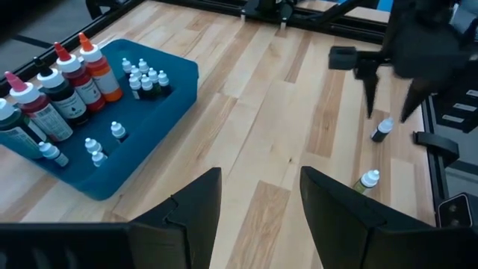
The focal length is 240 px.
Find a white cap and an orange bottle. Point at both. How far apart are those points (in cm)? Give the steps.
White cap: at (92, 145), depth ≈ 32.6 cm
Orange bottle: at (98, 67), depth ≈ 38.3 cm
Gap across the image ≈ 12.4 cm
Depth gap = 38.3 − 32.6 = 5.7 cm
Straight-line distance = √(gap across the image² + depth gap²) = √(12.4² + 5.7²) = 13.6 cm
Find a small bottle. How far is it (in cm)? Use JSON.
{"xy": [50, 152], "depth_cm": 32.5}
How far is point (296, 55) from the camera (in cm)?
54.0
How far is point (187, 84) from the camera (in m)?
0.397
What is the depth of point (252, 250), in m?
0.289
